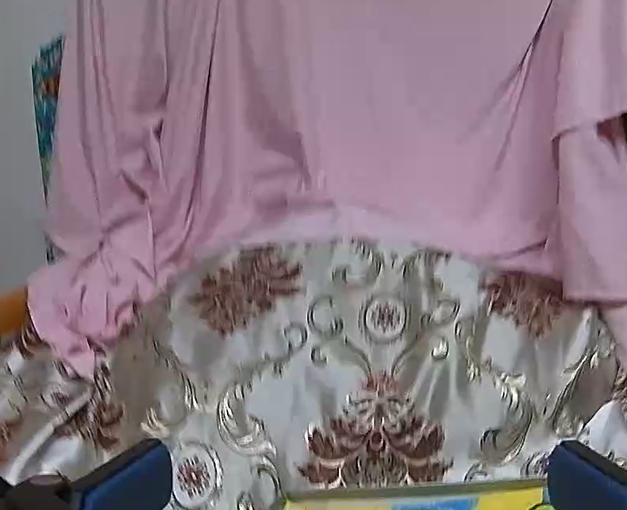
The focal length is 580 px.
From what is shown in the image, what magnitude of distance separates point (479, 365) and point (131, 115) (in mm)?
869

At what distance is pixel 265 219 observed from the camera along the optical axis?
1.013 meters

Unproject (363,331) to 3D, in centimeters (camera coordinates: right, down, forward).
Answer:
(6.0, 9.2, 70.4)

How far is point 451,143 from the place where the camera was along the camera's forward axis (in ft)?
3.397

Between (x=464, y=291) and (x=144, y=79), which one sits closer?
(x=464, y=291)

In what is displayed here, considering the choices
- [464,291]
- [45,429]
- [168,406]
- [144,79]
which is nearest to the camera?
[45,429]

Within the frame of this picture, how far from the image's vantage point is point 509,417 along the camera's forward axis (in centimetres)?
60.8

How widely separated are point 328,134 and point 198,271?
352mm

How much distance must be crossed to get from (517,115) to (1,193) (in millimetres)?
1178

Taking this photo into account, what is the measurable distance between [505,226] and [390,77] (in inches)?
13.44

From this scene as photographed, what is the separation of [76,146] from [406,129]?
0.679 metres

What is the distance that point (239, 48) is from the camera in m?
1.100

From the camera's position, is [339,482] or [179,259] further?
[179,259]

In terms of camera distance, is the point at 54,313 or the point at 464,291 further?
the point at 54,313

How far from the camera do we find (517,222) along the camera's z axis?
3.230 feet

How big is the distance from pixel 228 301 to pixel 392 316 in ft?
0.724

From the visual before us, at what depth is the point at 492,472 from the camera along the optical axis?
583 mm

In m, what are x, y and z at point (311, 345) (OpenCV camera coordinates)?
(-0.003, 0.107, 0.699)

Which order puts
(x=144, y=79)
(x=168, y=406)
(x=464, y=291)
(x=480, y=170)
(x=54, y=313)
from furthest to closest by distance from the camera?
1. (x=144, y=79)
2. (x=480, y=170)
3. (x=54, y=313)
4. (x=464, y=291)
5. (x=168, y=406)

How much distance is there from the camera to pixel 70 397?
2.272 ft

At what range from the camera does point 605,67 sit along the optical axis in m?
0.716

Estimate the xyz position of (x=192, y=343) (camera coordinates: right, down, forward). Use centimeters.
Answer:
(-15.3, 11.0, 72.8)

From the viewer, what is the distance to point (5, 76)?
49.31 inches
